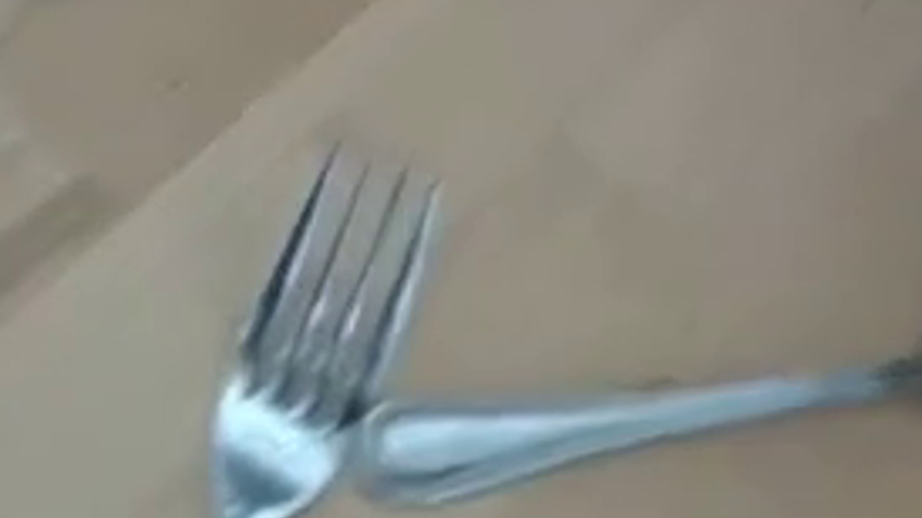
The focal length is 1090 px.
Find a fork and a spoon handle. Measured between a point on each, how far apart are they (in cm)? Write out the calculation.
Fork: pixel (338, 301), depth ≈ 22.2 cm
Spoon handle: pixel (442, 452), depth ≈ 21.5 cm
Gap across the image ≈ 3.7 cm
Depth gap = 22.2 − 21.5 = 0.7 cm
Straight-line distance = √(gap across the image² + depth gap²) = √(3.7² + 0.7²) = 3.8 cm
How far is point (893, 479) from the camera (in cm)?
22.2
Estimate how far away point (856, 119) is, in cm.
23.9
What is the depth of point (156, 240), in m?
0.222
